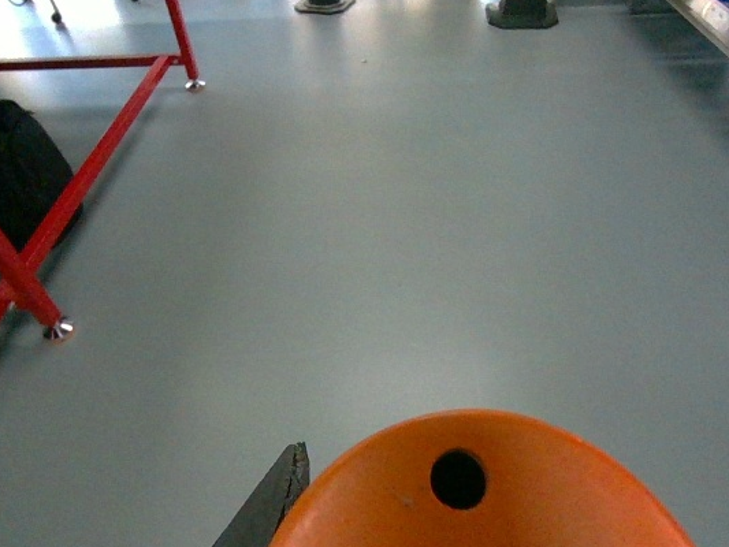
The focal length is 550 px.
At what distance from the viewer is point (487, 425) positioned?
0.230 feet

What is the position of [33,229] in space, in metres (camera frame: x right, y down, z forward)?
(-0.964, -0.128, 1.611)

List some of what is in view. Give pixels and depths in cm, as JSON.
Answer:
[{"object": "orange cap", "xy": [469, 540], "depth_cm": 6.8}]

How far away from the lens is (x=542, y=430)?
2.75 inches

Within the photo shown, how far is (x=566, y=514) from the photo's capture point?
0.067 meters

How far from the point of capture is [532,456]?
0.069 metres

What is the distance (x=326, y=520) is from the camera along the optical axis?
0.070m

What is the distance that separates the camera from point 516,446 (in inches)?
2.73

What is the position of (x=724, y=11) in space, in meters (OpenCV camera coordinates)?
(1.261, -0.918, 1.961)

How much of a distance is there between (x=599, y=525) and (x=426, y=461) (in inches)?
0.89

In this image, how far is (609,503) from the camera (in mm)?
66

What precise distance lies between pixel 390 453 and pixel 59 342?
161.3 cm

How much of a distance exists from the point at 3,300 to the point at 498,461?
5.196 feet

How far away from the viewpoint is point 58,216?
1.598 m
